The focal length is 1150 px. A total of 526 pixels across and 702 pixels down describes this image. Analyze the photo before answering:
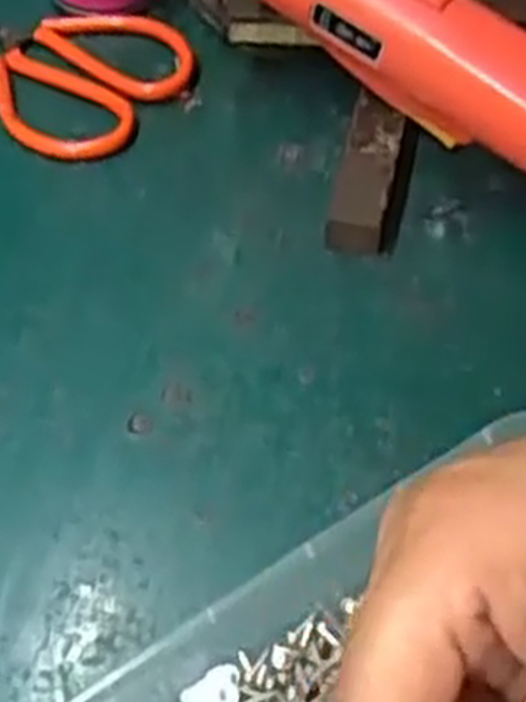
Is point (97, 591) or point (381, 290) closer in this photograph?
point (97, 591)

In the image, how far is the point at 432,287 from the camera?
0.398 m

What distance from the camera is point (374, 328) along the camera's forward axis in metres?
0.394

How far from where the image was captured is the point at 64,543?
0.353 metres

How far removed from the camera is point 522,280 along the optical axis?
0.399 meters

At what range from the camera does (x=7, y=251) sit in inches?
16.47

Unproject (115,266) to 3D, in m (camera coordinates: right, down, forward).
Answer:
(-0.053, -0.031, 0.415)

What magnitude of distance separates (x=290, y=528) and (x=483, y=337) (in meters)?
0.094

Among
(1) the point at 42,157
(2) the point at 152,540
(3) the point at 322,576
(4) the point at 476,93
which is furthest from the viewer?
(1) the point at 42,157

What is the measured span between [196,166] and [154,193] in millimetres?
22

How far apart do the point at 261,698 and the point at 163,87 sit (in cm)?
25.1

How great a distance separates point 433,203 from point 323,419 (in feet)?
0.327

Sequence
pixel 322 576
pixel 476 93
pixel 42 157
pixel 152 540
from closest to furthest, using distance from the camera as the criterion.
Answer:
pixel 322 576 < pixel 152 540 < pixel 476 93 < pixel 42 157

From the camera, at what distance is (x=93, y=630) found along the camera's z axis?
0.337m

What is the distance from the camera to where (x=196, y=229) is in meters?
0.425

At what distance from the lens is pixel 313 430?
0.373 meters

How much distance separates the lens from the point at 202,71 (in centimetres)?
46.6

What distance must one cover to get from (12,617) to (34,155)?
7.30 inches

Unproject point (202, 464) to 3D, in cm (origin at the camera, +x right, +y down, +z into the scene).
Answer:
(-1.9, 3.5, 36.6)

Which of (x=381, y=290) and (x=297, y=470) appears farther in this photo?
(x=381, y=290)

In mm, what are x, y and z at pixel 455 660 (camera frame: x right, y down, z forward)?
(35, 55, 216)

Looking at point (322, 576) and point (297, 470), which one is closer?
point (322, 576)
